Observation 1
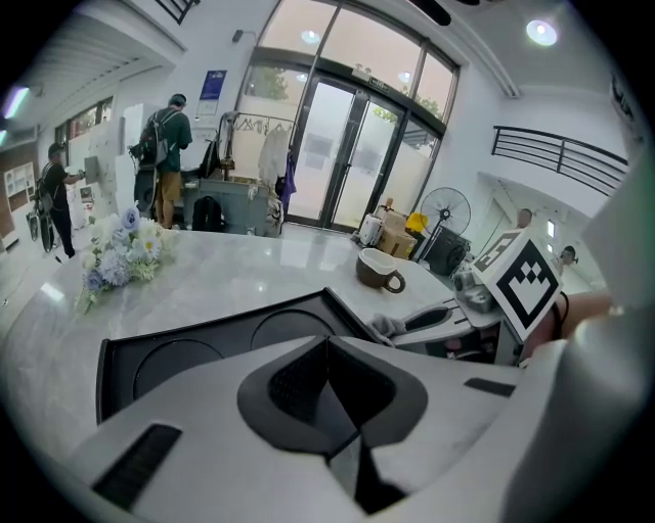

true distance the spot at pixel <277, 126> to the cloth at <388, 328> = 2.42 metres.
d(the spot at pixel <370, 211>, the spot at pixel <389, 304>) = 2.75 metres.
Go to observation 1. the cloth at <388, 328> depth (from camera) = 0.16 metres.
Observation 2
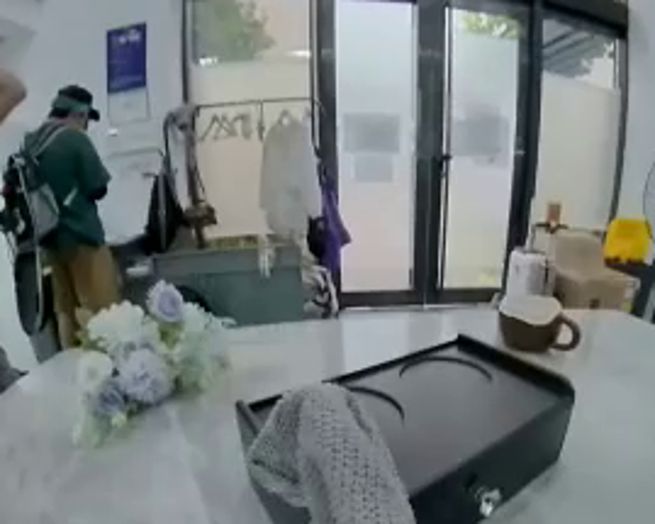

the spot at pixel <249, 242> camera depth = 2.79 metres.
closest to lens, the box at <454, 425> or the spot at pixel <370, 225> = The box at <454, 425>.
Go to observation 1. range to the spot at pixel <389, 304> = 0.33 metres.
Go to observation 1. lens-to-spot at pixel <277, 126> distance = 1.59 metres.
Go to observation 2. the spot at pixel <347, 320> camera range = 0.65 metres.
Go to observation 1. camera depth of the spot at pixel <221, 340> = 0.11 metres.
